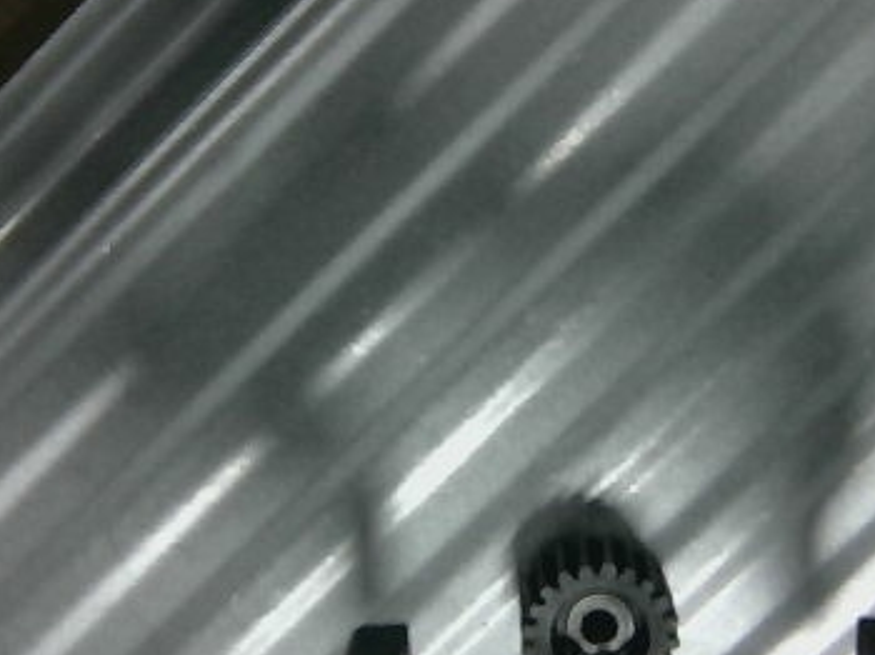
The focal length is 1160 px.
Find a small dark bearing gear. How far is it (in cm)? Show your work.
Location: (598, 606)
Endpoints: (523, 606), (673, 606)
Span in pixels = 673 − 523 = 150 px
Physical span ≈ 2.1 cm
Distance from the camera = focal length × physical span / span in pixels = 1160 × 2.1 / 150 = 16.2 cm
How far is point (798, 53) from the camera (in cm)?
15.8
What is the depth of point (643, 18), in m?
0.157
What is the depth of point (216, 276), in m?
0.160
